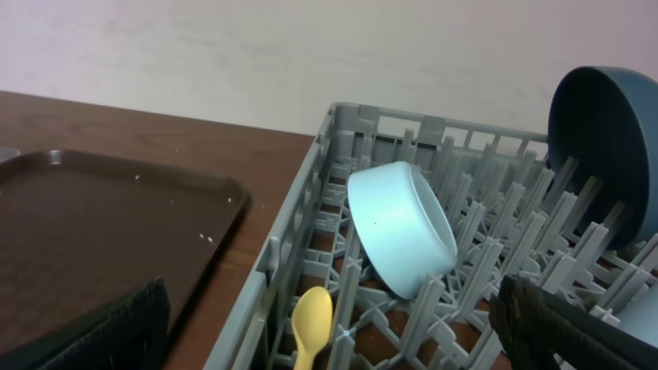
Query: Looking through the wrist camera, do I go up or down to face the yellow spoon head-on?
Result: Shift down, then it points at the yellow spoon.
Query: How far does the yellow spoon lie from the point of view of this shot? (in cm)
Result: About 25.1 cm.
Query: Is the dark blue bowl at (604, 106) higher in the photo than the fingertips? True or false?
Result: True.
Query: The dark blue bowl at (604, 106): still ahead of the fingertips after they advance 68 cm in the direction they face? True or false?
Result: false
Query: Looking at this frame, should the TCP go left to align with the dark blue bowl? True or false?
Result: false
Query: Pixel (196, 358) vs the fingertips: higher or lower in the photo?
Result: Pixel (196, 358) is lower in the photo.
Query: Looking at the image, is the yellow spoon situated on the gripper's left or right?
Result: That's left.
